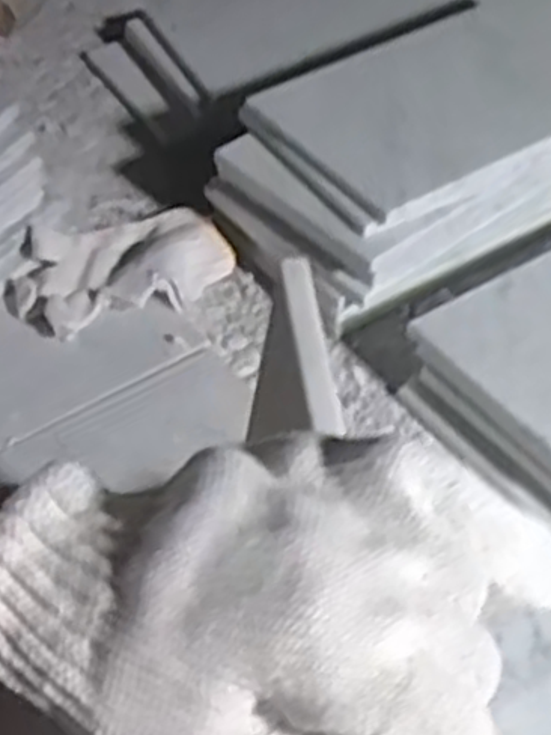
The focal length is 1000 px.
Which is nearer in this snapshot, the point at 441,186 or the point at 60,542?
the point at 60,542

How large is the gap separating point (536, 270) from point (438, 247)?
6.5 cm

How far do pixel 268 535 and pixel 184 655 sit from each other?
0.04m

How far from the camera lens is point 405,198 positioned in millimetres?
668

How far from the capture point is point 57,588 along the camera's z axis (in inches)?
9.06

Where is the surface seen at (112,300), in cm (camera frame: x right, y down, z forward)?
(-11.4, -4.6, 69.9)

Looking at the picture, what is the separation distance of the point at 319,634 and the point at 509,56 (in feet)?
2.23

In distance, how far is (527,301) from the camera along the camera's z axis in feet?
2.23

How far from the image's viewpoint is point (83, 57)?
3.121 feet

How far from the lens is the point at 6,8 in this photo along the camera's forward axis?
3.159 feet

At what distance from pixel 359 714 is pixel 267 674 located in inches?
0.84

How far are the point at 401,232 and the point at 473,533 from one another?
42.7cm

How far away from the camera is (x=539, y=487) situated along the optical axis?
0.59 meters

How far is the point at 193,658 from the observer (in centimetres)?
21.7

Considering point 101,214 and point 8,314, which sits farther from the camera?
point 101,214

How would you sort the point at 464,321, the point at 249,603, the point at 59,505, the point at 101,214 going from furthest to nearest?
the point at 101,214
the point at 464,321
the point at 59,505
the point at 249,603

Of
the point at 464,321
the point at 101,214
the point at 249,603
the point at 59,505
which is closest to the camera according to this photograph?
the point at 249,603

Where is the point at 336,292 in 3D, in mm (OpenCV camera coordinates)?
(39, -47, 686)

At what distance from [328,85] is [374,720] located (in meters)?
0.63

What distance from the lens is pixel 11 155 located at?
2.354ft

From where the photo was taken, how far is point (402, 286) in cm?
72.0

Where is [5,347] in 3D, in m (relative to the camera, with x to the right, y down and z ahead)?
(-0.186, -0.014, 0.682)

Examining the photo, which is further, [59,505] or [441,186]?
[441,186]
